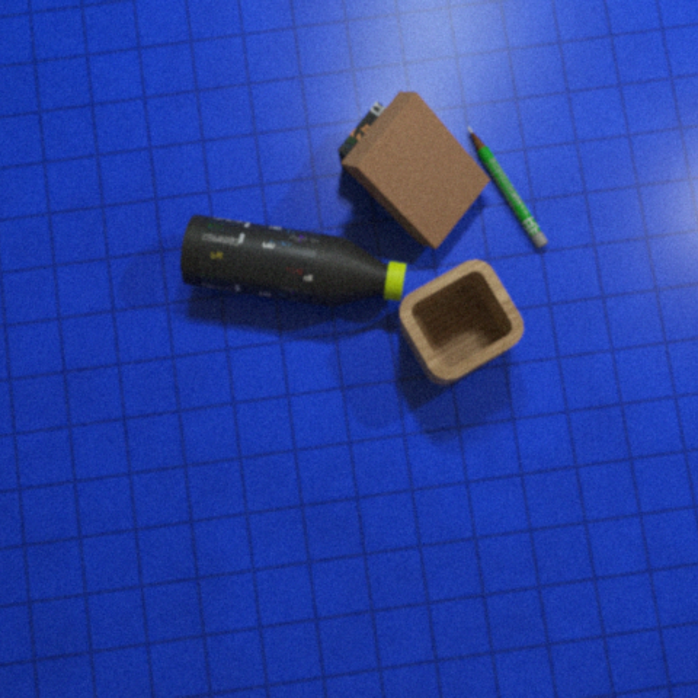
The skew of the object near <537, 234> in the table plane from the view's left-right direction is 59 deg.
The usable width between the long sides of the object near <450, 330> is 2.2 inches.
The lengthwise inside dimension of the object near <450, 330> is 2.4 inches.
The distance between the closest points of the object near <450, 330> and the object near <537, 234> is 2.1 inches.
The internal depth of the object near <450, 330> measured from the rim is 2.2 inches.
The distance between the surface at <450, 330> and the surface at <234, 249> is 7.2 inches.
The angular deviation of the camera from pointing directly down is 7 deg.
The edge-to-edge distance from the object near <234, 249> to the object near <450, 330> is 0.2 inches.
